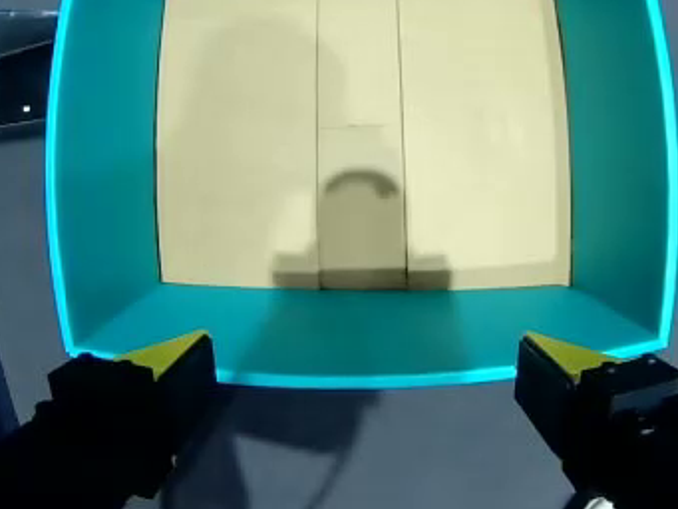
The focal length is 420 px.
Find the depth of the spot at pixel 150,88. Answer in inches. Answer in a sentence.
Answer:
The spot at pixel 150,88 appears at a camera distance of 12 in.
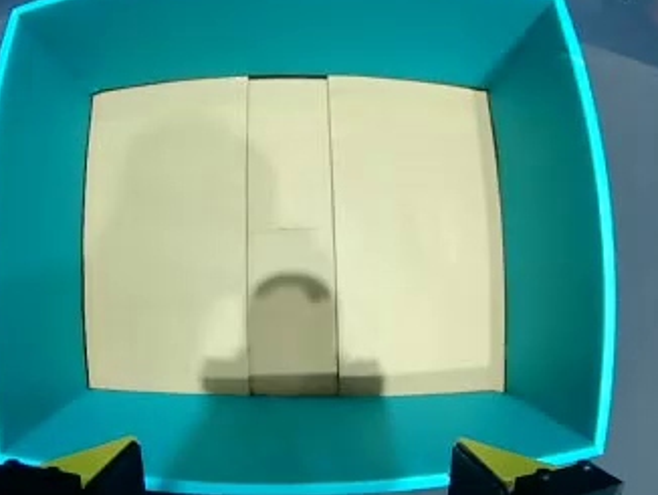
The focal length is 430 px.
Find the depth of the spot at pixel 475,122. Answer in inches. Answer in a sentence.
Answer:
The spot at pixel 475,122 appears at a camera distance of 14 in.
